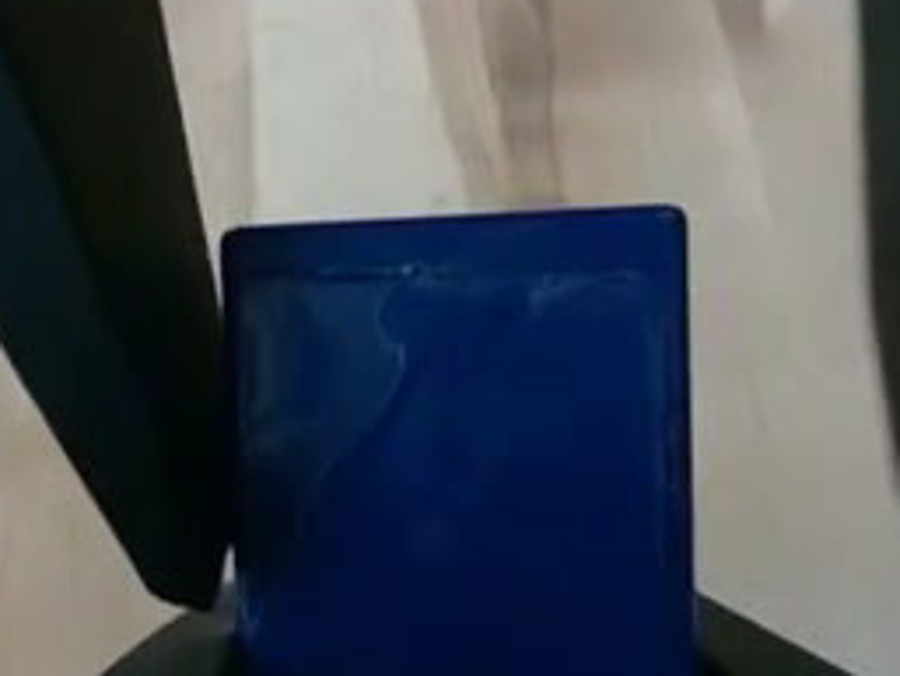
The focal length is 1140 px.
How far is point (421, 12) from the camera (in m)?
0.219
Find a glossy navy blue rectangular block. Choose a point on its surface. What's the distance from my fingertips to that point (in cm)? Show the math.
Where the fingertips would meet: at (462, 622), depth ~ 11.0 cm
Glossy navy blue rectangular block: at (460, 348), depth ~ 8.2 cm
Ahead = object depth - fingertip depth = 8.2 - 11.0 = -2.8 cm
Right of the fingertips ~ -0.3 cm
Down from the fingertips ~ -2.5 cm
Total distance = sqrt(ahead**2 + right**2 + down**2) = sqrt((-2.8)**2 + (-0.3)**2 + (-2.5)**2) = 3.8 cm
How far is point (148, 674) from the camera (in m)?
0.083
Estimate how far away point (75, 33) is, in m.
0.081
